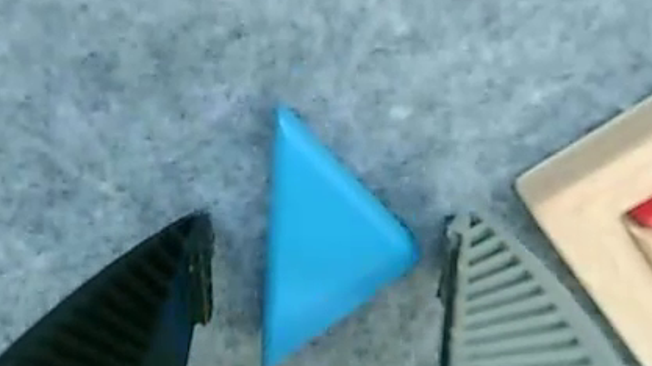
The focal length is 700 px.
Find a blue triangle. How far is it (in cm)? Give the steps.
Location: (326, 236)
Opposite edges: (268, 237), (417, 247)
Apparent size = sqrt((417 - 268)**2 + (247 - 237)**2) = 149 px
Actual size ~ 2.5 cm
Distance = focal length * actual size / apparent size = 700 * 2.5 / 149 = 11.7 cm
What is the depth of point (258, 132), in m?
0.113
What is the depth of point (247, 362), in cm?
13.5
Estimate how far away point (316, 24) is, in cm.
10.5
